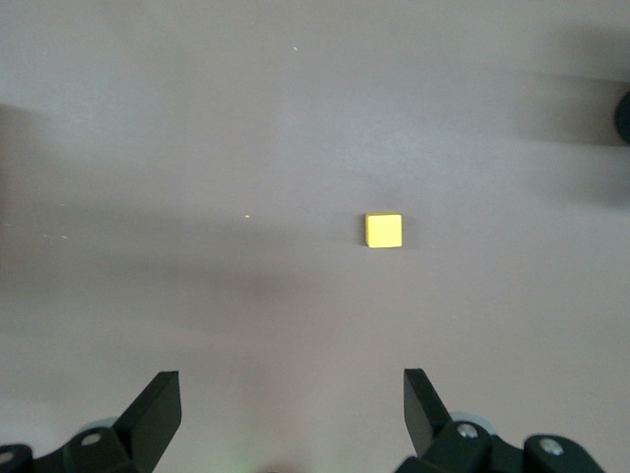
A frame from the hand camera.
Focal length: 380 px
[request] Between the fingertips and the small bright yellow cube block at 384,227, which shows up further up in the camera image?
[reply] The small bright yellow cube block at 384,227 is further up in the camera image.
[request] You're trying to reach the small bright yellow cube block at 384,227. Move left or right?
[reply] Should be right.
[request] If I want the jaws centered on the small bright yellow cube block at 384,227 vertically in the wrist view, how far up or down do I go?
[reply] Target offset 0.028 m up.
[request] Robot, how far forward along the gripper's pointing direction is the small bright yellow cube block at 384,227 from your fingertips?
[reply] Estimated 0.420 m.
